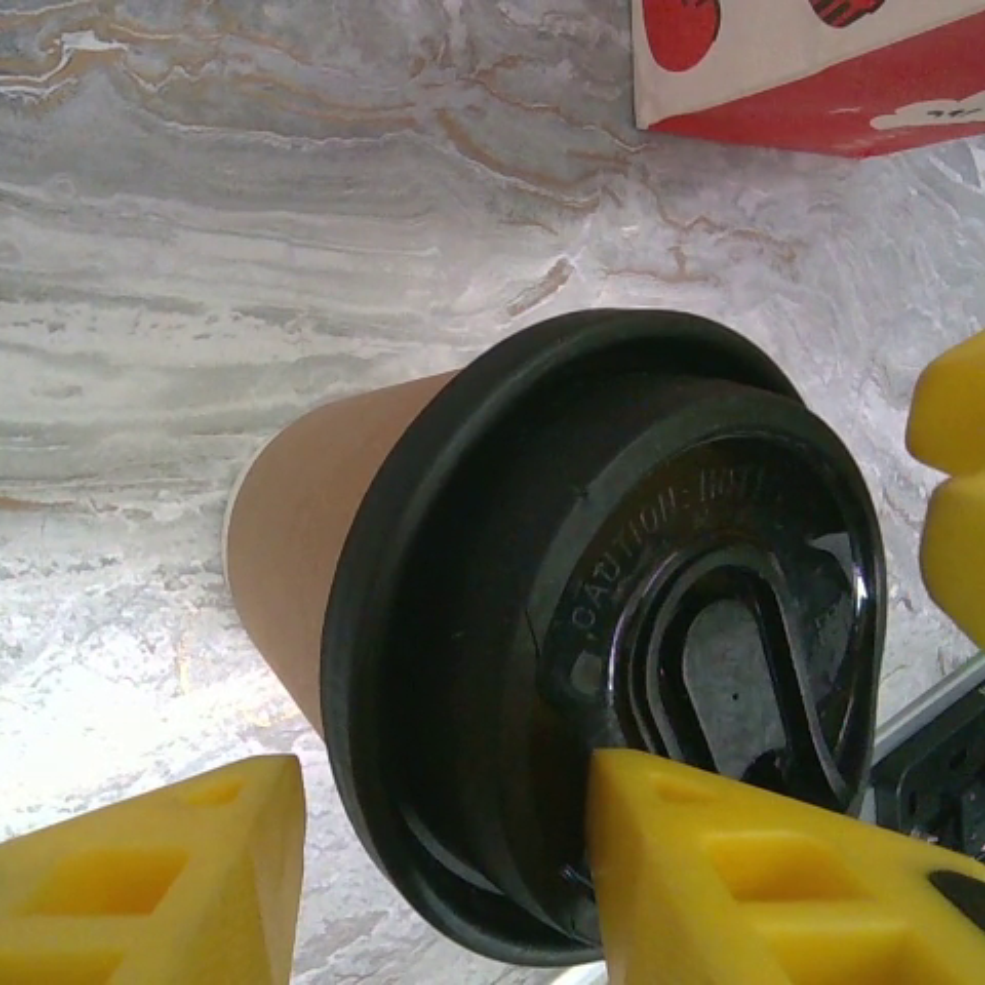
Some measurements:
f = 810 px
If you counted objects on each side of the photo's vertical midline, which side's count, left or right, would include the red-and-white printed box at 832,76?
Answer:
right
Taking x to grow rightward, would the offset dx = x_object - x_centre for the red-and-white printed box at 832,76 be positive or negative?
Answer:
positive
